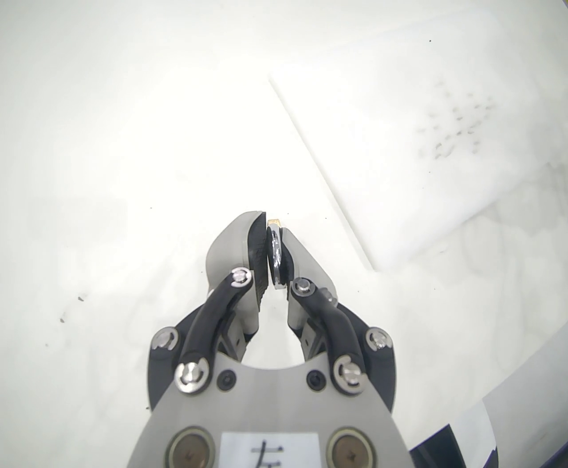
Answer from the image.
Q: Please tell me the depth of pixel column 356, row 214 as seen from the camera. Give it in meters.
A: About 0.18 metres from the camera.
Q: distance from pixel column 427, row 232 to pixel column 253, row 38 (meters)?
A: Somewhere around 0.24 metres.
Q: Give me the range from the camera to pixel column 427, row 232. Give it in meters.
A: Around 0.19 metres.
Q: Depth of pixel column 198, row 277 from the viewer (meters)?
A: About 0.17 metres.
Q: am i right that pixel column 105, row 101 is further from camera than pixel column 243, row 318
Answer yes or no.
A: yes
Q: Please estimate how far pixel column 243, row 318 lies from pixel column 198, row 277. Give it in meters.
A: Close to 0.10 metres.
